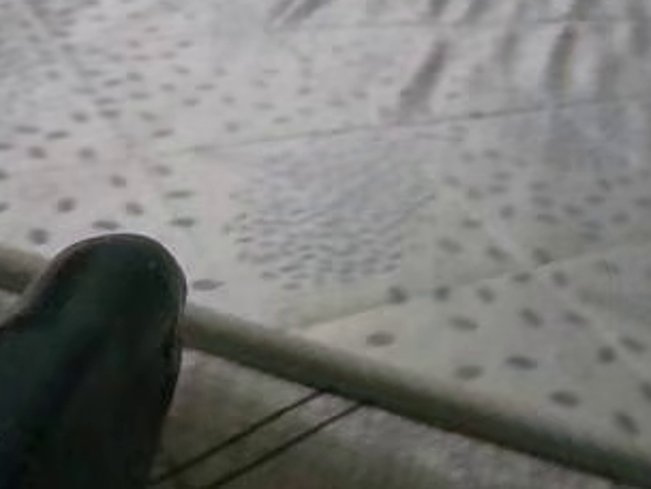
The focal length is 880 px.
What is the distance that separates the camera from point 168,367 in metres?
0.101

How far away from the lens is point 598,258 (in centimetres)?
31.1

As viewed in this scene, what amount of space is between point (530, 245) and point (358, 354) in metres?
0.094

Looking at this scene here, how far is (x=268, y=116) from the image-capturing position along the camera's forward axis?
36.2 centimetres

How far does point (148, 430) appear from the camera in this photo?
3.71 inches

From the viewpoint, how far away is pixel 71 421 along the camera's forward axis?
0.236ft

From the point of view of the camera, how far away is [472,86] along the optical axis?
417 millimetres

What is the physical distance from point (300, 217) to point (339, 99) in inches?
3.88

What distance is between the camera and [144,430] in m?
0.092

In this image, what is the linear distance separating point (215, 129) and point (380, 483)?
16.5cm

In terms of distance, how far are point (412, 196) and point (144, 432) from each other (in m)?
0.243

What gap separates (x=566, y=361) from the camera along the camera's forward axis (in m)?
0.263

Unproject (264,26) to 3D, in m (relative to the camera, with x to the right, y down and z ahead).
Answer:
(-0.030, -0.108, 0.438)

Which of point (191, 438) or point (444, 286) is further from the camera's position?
point (444, 286)

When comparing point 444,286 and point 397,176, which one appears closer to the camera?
point 444,286

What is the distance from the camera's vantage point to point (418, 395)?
244 millimetres

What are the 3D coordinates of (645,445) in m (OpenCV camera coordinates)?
(0.091, 0.057, 0.240)

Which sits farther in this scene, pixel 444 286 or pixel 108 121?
pixel 108 121

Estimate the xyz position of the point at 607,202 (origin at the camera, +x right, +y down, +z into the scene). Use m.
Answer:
(0.115, -0.017, 0.345)

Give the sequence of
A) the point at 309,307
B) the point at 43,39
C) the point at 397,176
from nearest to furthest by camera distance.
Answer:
the point at 309,307, the point at 397,176, the point at 43,39

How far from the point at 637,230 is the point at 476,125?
8.9 cm

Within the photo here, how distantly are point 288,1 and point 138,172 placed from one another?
195 mm

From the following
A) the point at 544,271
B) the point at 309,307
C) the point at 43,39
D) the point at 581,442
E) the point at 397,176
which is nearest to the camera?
the point at 581,442
